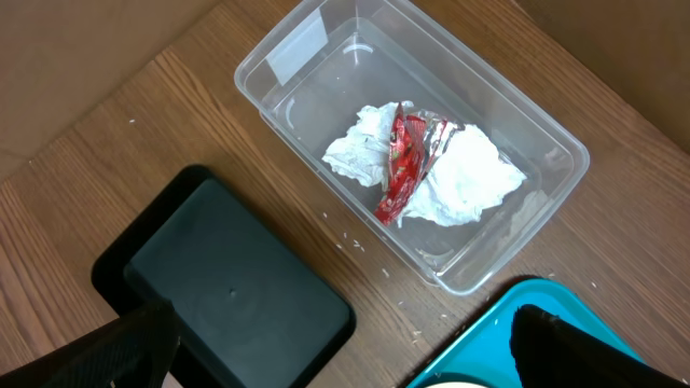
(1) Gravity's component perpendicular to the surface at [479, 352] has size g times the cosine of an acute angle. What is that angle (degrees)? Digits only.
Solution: 1
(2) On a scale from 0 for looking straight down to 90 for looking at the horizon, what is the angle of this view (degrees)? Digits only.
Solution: 10
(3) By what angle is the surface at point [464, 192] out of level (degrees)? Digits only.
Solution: 28
